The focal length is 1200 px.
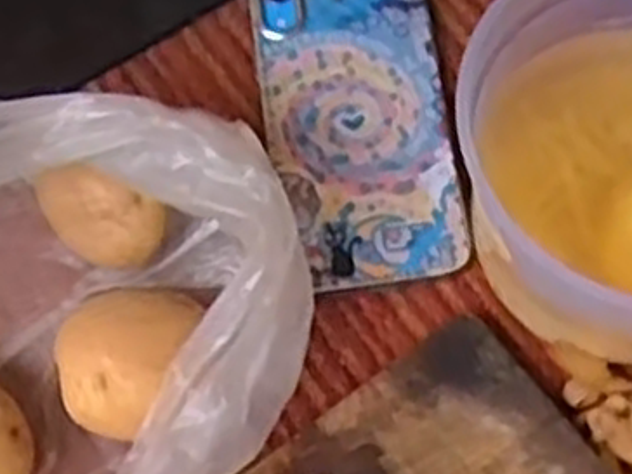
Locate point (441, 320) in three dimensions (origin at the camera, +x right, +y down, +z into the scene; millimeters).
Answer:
(51, 34, 485)

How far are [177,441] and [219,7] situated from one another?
0.219m

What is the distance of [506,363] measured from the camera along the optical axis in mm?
459

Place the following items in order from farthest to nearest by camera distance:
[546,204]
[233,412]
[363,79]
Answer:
[363,79]
[546,204]
[233,412]

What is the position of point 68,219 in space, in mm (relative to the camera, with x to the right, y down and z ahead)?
(-97, -7, 475)

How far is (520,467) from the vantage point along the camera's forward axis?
0.441 m

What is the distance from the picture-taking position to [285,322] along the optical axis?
1.415 ft

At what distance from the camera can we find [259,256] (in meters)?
0.412

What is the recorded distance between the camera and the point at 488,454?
1.460ft

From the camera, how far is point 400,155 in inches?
19.76

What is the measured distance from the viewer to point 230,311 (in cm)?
41.7

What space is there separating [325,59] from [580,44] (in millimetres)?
110

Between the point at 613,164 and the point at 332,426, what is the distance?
0.498ft

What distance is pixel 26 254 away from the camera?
50.6 centimetres

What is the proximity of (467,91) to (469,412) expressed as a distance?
12.1 cm

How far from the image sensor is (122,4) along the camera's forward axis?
54.7cm

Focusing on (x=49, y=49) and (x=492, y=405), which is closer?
(x=492, y=405)

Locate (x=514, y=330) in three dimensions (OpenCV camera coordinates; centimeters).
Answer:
(8.0, 3.8, 47.9)

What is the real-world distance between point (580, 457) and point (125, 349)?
0.173 metres

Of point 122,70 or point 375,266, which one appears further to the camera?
point 122,70

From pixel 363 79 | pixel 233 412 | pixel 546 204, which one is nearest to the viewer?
pixel 233 412

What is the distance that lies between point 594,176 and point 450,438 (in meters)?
0.119

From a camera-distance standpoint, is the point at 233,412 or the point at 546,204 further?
the point at 546,204
